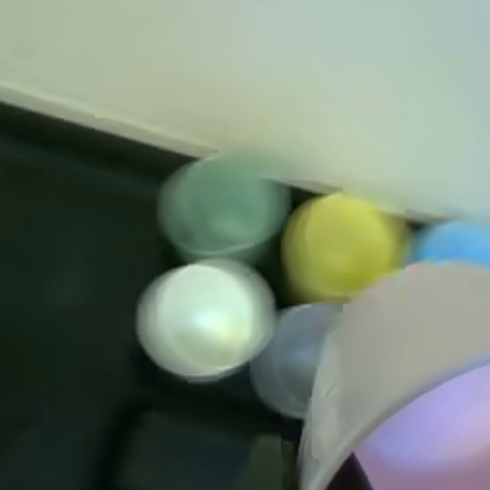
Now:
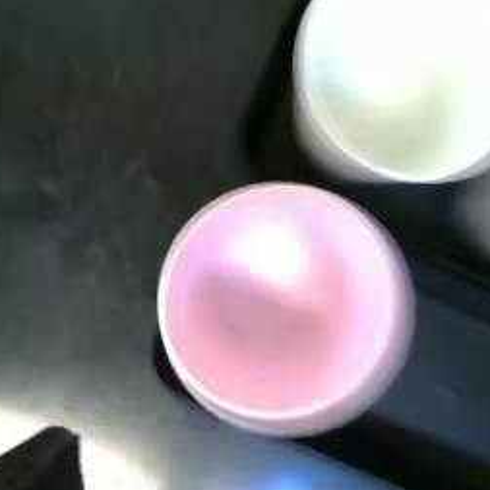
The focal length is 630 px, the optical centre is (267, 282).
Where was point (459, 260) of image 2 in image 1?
[265, 421]
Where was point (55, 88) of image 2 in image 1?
[17, 353]
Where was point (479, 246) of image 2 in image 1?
[272, 411]
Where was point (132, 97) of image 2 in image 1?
[62, 353]
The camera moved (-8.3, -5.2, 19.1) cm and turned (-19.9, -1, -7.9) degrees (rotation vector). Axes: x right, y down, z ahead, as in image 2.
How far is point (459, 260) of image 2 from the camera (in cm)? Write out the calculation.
Match in image 1: (265, 421)
Lens distortion: small
Without the rotation = (265, 421) rotated by (19.9, 1, 7.9) degrees = (272, 199)
Disparity in x = 272 − 459 = -187 px
Pixels from centre = 272 − 267 = 5 px
Depth = (focal length × move right − pixels from centre × move ahead) / disparity = (630 × (-8.3) − 5 × 19.1) / (-187) = (-5229 − 95.5) / (-187) = -5324.5 / (-187) = 28.5 cm
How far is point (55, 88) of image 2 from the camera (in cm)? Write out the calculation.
Match in image 1: (17, 353)
Lens distortion: small
Without the rotation = (17, 353) rotated by (19.9, 1, 7.9) degrees = (30, 96)
Disparity in x = 30 − 55 = -25 px
Pixels from centre = 30 − 267 = -237 px
Depth = (focal length × move right − pixels from centre × move ahead) / disparity = (630 × (-8.3) − (-237) × 19.1) / (-25) = (-5229 − (-4526.7)) / (-25) = -702.3 / (-25) = 28.1 cm
